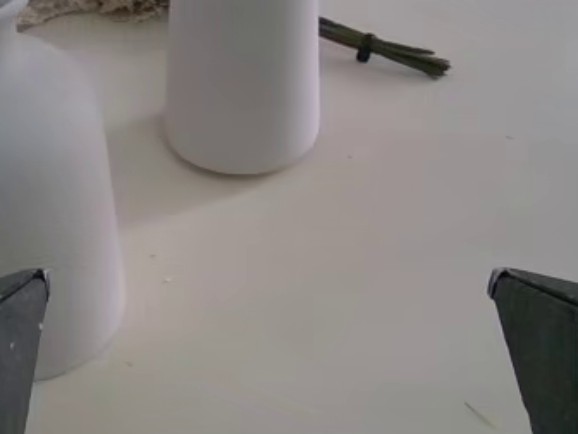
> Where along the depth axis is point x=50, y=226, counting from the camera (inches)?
approximately 8.7 inches
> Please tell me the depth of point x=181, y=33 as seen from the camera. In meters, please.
approximately 0.309 meters
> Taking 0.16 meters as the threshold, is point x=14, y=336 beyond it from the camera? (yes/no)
no
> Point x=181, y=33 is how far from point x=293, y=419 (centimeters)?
approximately 17.7 centimeters
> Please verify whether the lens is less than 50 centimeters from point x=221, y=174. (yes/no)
yes
